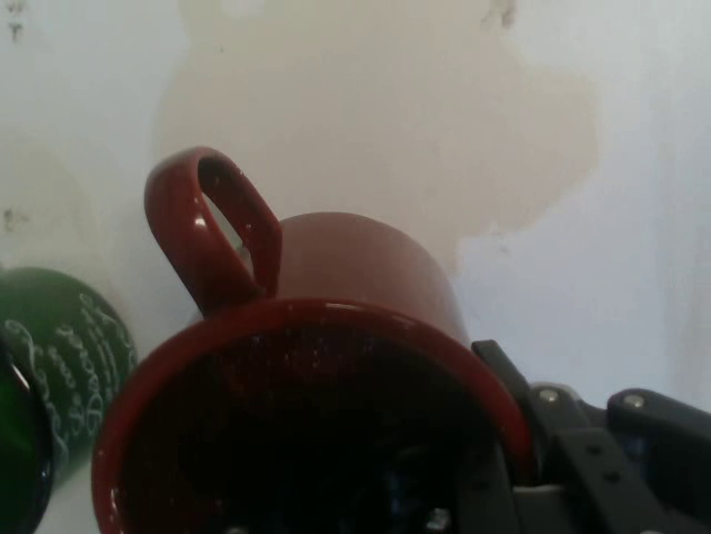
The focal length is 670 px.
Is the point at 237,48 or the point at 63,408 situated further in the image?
the point at 237,48

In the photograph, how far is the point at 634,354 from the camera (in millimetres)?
256

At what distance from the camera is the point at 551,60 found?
242 mm

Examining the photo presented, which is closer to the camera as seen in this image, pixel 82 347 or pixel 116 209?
pixel 82 347

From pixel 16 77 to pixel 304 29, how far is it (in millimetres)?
113

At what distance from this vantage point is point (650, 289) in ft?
0.827

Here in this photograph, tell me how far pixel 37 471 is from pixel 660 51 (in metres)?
0.245

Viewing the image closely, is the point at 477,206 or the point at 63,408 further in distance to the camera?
the point at 477,206

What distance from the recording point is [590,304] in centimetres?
25.5

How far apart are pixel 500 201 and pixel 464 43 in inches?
2.31

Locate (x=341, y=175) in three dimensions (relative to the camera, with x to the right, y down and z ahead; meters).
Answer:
(-0.006, -0.035, 0.256)

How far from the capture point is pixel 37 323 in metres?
0.219

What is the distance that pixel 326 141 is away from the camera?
0.254m

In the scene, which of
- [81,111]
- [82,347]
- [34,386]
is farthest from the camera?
[81,111]

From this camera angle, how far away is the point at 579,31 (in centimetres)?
24.0

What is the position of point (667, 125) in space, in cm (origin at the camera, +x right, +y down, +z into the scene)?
(11.1, -5.0, 24.2)

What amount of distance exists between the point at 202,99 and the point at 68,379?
0.368 ft

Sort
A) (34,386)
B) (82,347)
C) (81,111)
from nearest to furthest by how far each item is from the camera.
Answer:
1. (34,386)
2. (82,347)
3. (81,111)

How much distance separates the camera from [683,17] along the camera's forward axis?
0.236 metres

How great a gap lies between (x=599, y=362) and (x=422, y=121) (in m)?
0.113

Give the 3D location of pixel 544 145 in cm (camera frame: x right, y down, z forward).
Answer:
(6.9, -4.4, 24.7)

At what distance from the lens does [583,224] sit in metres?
0.251

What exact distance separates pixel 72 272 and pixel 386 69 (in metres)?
0.146
